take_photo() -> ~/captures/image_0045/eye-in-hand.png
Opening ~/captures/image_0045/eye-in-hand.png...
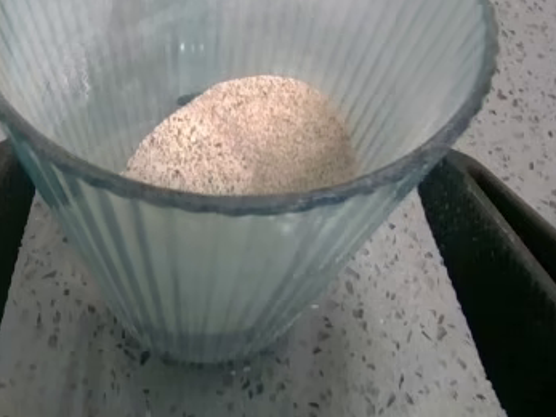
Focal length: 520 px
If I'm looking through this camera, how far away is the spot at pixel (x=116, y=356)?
0.15m
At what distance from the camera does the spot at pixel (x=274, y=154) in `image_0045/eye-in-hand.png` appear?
0.19m
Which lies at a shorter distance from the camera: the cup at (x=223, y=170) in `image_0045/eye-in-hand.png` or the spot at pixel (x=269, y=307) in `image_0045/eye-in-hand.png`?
the spot at pixel (x=269, y=307) in `image_0045/eye-in-hand.png`
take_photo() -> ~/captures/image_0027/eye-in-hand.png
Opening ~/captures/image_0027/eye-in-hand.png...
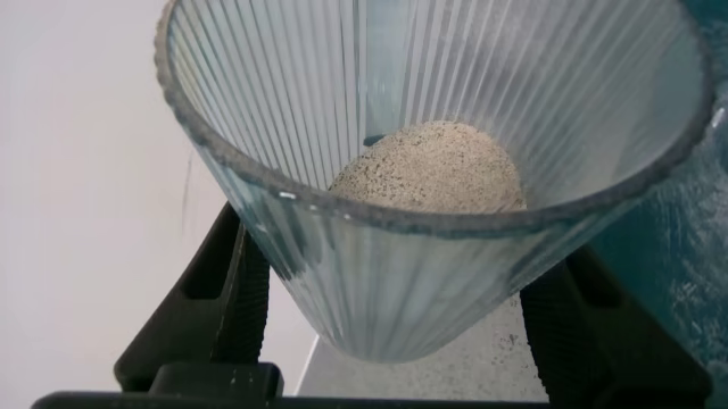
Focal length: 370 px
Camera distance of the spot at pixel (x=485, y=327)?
0.32m
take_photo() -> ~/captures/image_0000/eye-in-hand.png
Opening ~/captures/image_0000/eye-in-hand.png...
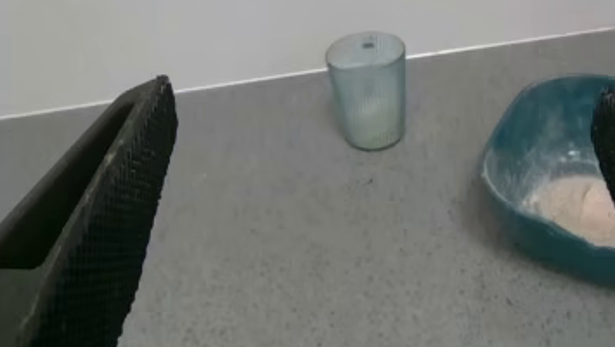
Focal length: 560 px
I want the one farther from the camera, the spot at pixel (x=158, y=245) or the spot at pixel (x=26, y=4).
the spot at pixel (x=26, y=4)
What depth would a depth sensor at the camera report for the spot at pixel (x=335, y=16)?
0.72m
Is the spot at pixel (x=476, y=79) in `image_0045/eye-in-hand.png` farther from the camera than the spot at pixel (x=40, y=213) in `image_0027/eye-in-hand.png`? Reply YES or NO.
NO
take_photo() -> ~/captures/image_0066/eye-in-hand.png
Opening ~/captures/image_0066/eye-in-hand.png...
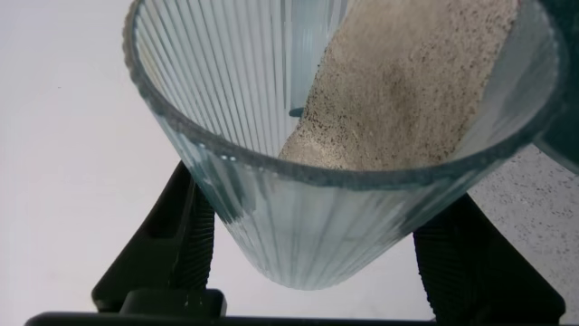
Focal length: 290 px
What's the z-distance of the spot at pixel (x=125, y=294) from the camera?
0.06m
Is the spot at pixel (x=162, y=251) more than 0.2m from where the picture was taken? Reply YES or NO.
NO
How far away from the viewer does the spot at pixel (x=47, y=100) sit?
0.34m
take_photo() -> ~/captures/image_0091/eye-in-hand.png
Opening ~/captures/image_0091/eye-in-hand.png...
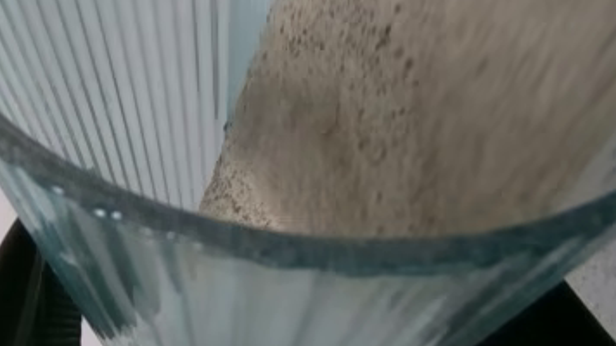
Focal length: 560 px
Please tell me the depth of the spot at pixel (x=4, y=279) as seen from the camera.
0.08m
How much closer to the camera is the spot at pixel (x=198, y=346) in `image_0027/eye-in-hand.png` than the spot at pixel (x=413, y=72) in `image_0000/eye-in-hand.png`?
0.65m
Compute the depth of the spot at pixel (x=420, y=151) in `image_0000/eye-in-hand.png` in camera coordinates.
0.60m
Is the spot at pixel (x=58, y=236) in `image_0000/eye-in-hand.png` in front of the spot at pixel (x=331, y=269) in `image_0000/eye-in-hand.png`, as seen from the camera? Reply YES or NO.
YES
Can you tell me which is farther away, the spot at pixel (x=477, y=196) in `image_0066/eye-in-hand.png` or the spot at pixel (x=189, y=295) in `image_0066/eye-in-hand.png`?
the spot at pixel (x=477, y=196) in `image_0066/eye-in-hand.png`
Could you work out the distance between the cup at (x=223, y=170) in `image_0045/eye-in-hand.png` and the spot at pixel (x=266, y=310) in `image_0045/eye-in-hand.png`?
0.08m
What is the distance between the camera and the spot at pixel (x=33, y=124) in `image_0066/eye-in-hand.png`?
0.35m
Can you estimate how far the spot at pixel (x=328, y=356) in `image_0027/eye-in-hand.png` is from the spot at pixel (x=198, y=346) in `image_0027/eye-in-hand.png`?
0.55m
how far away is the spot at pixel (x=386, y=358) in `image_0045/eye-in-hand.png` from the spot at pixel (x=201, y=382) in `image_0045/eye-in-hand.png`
0.06m
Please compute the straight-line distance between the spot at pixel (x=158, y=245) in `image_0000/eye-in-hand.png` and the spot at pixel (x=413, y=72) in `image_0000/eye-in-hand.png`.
0.38m
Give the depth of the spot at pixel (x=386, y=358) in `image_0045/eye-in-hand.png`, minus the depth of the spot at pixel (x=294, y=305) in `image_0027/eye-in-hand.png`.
-0.37m
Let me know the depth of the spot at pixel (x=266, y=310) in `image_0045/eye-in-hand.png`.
0.11m
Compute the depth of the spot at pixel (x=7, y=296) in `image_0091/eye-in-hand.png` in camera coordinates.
0.08m
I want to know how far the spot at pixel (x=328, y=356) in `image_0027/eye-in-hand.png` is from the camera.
0.58m
